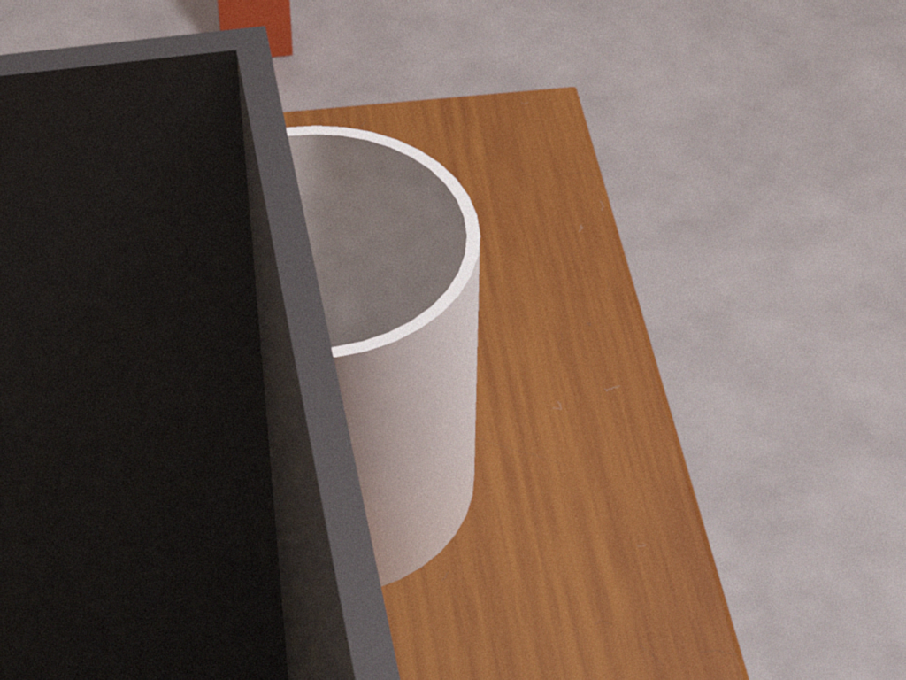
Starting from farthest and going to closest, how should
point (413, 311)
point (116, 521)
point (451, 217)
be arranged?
point (413, 311) > point (451, 217) > point (116, 521)

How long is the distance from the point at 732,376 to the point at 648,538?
1038mm

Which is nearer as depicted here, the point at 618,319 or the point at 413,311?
the point at 413,311

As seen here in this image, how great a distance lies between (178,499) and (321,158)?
0.14 meters

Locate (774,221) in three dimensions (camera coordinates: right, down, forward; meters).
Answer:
(0.258, -0.095, 1.696)

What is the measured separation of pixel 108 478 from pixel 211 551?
0.03 metres

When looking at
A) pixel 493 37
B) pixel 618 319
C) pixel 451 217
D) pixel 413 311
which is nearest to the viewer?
pixel 451 217

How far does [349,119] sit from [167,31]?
1.23 meters

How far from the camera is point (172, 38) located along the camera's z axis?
343 millimetres

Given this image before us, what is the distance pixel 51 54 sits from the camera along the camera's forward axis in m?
0.34

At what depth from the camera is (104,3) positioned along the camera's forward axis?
1887mm

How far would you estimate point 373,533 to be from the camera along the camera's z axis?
1.721 feet

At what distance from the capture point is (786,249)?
167.4 cm

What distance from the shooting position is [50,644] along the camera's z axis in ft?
1.45

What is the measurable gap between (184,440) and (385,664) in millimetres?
155

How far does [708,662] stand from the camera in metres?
0.53

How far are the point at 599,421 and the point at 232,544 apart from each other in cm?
17.4

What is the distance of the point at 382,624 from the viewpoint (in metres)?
0.26

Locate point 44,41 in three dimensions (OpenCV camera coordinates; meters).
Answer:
(-0.358, -0.262, 1.849)

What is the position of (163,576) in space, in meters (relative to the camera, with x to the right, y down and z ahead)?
(-0.060, 0.049, 0.434)

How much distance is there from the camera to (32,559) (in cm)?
42.2

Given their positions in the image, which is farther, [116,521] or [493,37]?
[493,37]

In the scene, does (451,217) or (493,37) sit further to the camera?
(493,37)
